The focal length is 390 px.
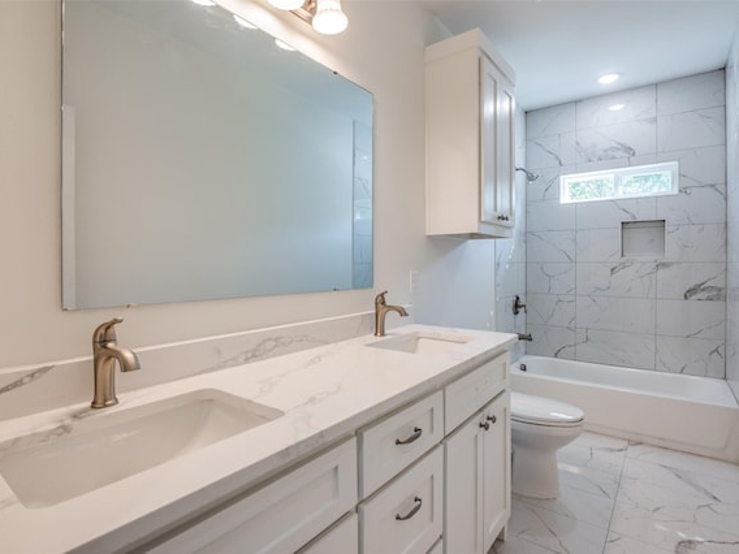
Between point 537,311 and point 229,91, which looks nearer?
point 229,91

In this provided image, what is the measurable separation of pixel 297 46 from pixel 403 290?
3.75 ft

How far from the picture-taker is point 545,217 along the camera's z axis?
3661 millimetres

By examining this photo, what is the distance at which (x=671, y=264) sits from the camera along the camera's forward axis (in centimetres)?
312

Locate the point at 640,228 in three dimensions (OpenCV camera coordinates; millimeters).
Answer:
(2237, -402, 3275)

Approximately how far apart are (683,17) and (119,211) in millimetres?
3100

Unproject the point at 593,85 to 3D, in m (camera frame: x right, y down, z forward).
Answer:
(1.79, -1.54, 3.17)

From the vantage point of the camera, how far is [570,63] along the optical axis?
2.79 metres

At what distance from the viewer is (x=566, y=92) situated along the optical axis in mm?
3306

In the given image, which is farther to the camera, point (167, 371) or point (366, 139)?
point (366, 139)

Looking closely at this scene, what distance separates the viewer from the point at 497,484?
1.54 metres

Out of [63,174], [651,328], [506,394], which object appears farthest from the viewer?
[651,328]

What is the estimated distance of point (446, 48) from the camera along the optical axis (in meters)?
2.07

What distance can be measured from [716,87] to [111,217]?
400cm

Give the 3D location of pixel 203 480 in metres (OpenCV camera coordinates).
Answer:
(-0.23, 0.28, 0.53)

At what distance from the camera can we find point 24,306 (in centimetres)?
78

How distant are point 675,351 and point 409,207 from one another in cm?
263

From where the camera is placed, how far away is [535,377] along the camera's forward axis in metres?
3.08

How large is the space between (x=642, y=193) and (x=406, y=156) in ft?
7.81

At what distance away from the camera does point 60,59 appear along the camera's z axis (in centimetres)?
84

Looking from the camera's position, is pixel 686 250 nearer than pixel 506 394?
No

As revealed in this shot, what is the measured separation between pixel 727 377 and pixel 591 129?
2186 mm

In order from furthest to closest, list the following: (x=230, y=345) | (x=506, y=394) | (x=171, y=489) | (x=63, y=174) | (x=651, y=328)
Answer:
(x=651, y=328)
(x=506, y=394)
(x=230, y=345)
(x=63, y=174)
(x=171, y=489)
